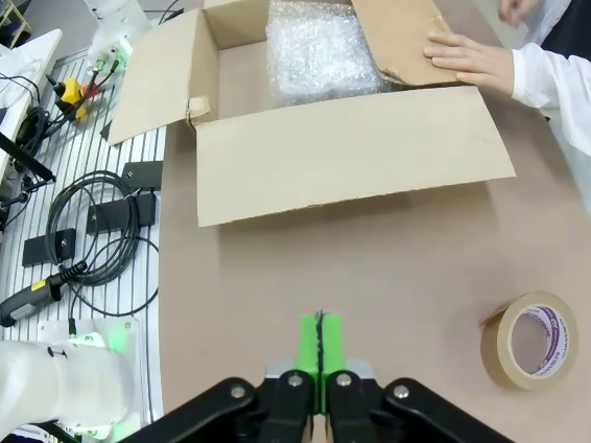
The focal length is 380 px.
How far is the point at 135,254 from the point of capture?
637 millimetres

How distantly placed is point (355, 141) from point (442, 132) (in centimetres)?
9.6

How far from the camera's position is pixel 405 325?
397mm

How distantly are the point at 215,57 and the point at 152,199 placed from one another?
281 millimetres

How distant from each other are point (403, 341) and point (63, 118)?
871mm

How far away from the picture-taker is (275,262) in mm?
444

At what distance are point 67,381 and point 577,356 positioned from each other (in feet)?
2.144

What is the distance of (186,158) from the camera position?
1.715 feet

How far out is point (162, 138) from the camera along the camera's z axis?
0.737 m

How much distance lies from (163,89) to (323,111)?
21.4cm

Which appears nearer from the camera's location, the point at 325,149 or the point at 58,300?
the point at 325,149

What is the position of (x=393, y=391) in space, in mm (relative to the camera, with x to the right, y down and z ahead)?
(27, 48, 95)

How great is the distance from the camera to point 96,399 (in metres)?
0.449

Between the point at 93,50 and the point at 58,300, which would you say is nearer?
the point at 58,300

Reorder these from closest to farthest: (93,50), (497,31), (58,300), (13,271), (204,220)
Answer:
(204,220)
(58,300)
(13,271)
(93,50)
(497,31)

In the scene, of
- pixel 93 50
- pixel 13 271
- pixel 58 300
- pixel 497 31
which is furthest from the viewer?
pixel 497 31

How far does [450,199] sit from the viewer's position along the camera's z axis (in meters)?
0.450

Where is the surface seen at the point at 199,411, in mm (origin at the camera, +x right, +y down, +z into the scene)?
(-25, 50, 87)

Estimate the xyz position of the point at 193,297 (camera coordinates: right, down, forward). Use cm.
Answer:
(-12.5, 9.2, 43.8)

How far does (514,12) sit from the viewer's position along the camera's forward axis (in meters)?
0.467

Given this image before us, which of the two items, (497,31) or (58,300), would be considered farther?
(497,31)

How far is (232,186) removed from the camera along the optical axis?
0.380 m

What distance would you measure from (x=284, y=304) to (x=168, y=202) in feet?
0.712
